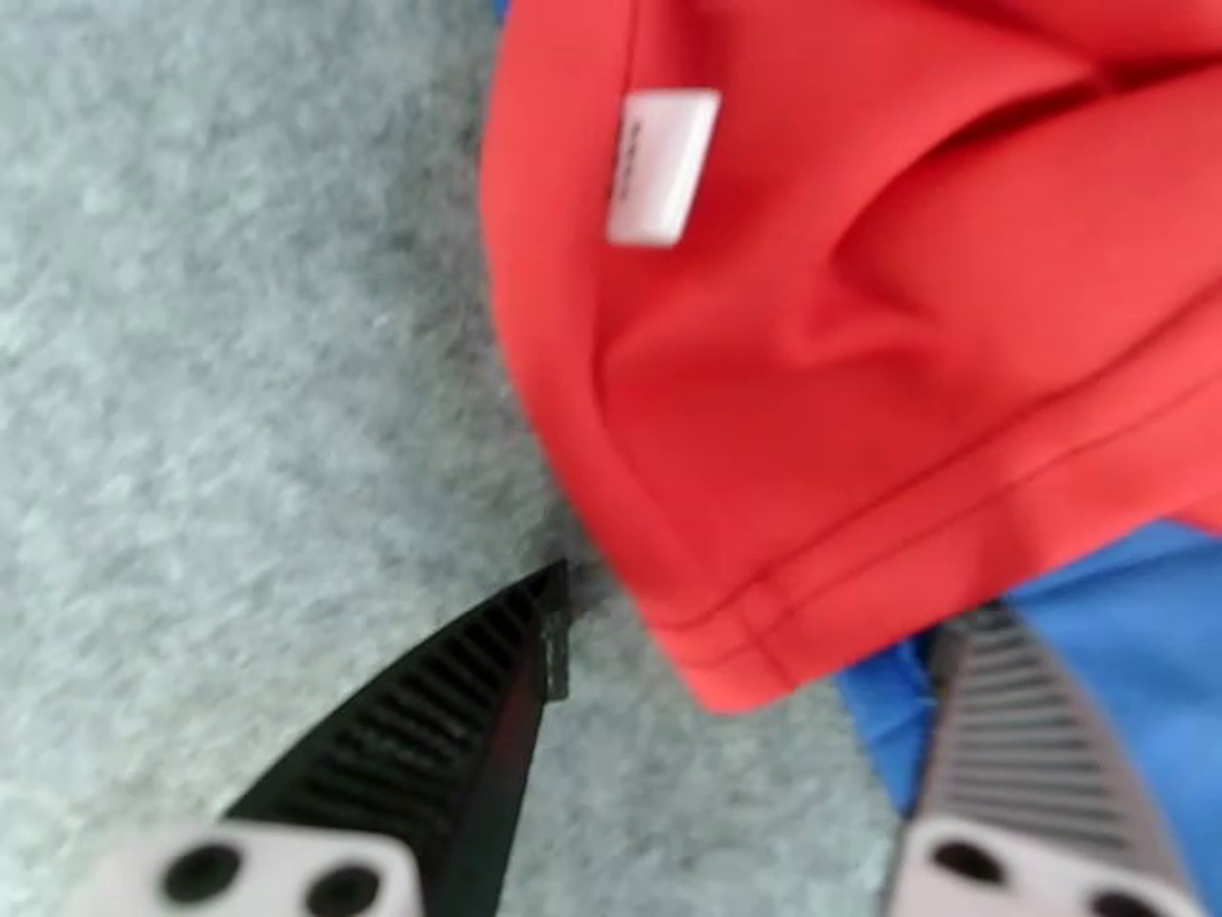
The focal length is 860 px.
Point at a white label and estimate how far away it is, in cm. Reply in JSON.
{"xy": [663, 167], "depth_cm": 10.4}
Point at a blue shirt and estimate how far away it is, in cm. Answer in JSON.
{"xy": [1146, 595], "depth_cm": 11.4}
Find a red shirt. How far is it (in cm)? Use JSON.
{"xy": [860, 285], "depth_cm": 10.7}
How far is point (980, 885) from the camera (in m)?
0.070
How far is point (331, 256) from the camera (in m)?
0.122
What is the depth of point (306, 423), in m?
0.125
